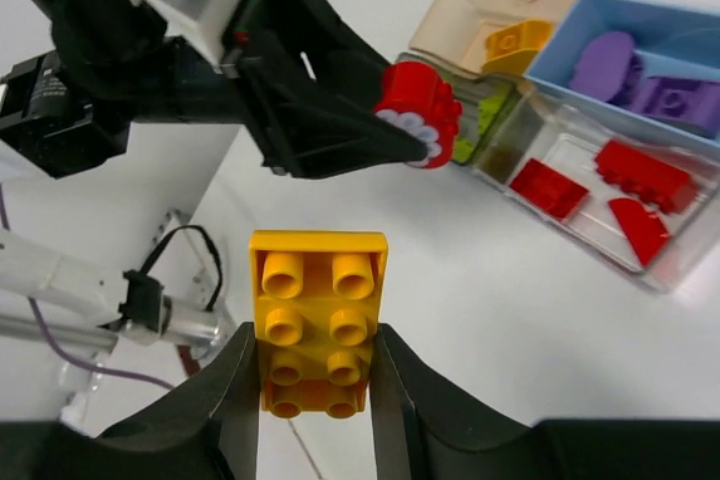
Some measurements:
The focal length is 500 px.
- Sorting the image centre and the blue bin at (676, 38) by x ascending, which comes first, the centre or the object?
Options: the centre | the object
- the centre
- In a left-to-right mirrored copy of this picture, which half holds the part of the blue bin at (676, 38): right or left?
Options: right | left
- left
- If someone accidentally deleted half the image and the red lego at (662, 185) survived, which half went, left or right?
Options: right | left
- left
